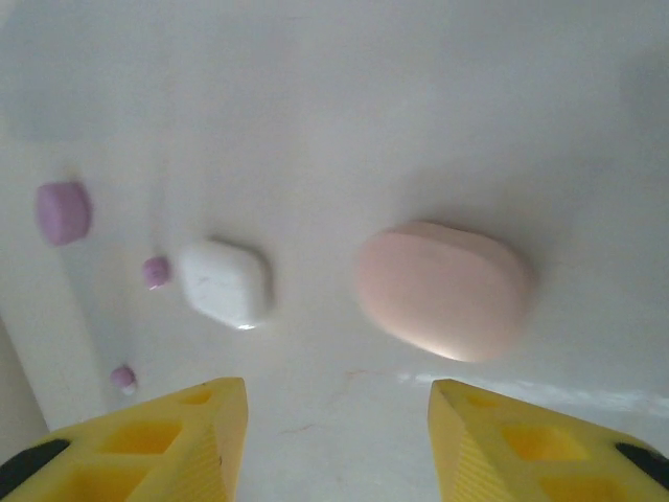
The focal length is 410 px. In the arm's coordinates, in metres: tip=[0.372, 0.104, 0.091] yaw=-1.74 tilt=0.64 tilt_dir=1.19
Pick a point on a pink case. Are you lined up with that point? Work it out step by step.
Pink case: at (445, 290)
Spot straight below the gripper: (436, 308)
Offset right in the image: about 0.003 m
Offset up in the image: about 0.008 m
Image right, in the arm's axes = (cos(yaw), sin(yaw)) = (cos(-1.74), sin(-1.74)) = (-0.168, -0.986)
Image up, in the arm's axes = (-sin(yaw), cos(yaw)) = (0.986, -0.168)
Move = offset right * image right + offset up * image up = 0.003 * (-0.168, -0.986) + 0.008 * (0.986, -0.168) = (0.007, -0.004) m
New position = tip + move = (0.372, 0.104) + (0.007, -0.004) = (0.379, 0.100) m
Distance to move = sqrt(0.007^2 + (-0.004)^2) = 0.008 m
Lined up (within 0.02 m)? 0.008 < 0.02, so yes
